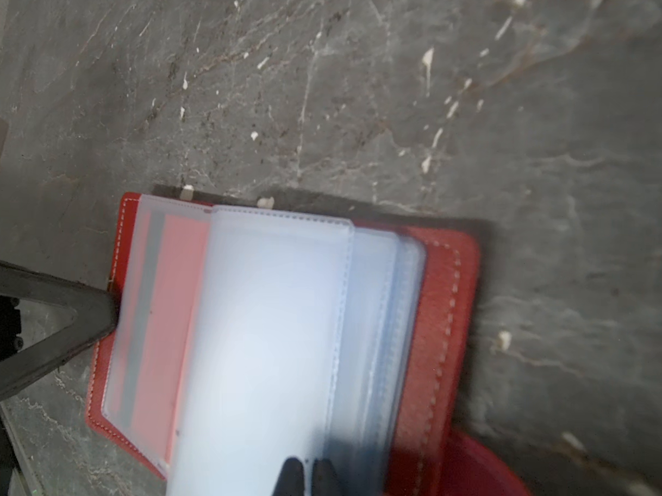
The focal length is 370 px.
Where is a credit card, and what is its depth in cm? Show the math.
Pixel: (177, 308)
Opposite edges: (133, 444), (175, 205)
Size in pixels = √((175 − 133)² + (444 − 205)²) = 243 px
Real size ≈ 9.4 cm
Distance = focal length × real size ÷ size in pixels = 370 × 9.4 ÷ 243 = 14.3 cm
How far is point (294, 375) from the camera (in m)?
0.098
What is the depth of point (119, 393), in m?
0.159
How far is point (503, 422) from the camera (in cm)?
7.8
